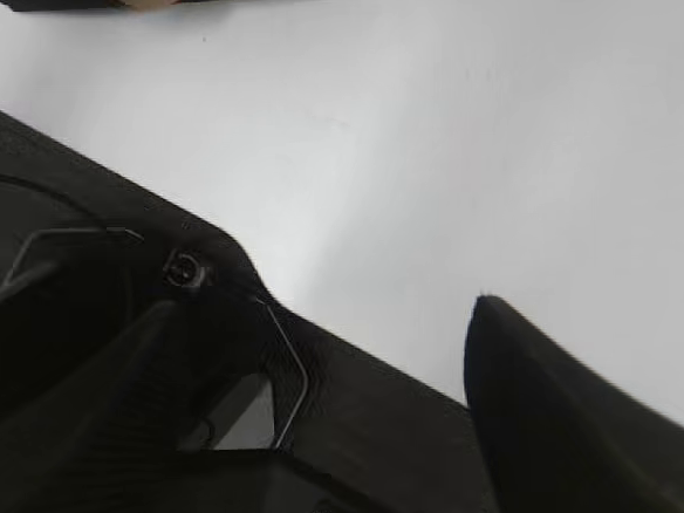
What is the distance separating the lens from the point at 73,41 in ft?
1.153

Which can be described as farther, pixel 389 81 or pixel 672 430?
pixel 389 81

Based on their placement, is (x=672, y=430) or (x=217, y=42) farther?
(x=217, y=42)

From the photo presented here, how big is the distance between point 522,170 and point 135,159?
23.6 cm

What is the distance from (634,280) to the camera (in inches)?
13.47

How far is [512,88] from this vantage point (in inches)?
13.37

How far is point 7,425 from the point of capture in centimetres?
7.5

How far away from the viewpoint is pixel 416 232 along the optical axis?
0.347m

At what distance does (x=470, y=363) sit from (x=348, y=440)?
119.3 cm

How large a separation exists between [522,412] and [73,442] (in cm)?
6.6

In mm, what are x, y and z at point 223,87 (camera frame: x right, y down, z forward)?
(-73, -104, 348)

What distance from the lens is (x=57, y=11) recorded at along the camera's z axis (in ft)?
1.151

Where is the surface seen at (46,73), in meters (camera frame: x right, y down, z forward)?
(-0.184, -0.114, 0.354)

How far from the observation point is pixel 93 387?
0.085 meters

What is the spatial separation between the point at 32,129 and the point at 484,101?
0.923 feet

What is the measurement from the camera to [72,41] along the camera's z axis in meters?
0.352

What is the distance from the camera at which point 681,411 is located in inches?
13.55

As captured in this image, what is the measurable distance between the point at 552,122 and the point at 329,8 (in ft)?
0.490

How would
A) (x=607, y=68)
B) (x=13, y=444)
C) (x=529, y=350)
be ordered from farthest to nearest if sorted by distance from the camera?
(x=607, y=68), (x=529, y=350), (x=13, y=444)

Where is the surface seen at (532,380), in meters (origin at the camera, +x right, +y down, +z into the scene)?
(0.029, 0.019, 0.090)

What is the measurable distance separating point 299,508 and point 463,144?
0.764ft

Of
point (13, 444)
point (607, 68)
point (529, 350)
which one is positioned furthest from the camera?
point (607, 68)

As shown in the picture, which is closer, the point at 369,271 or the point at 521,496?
the point at 521,496
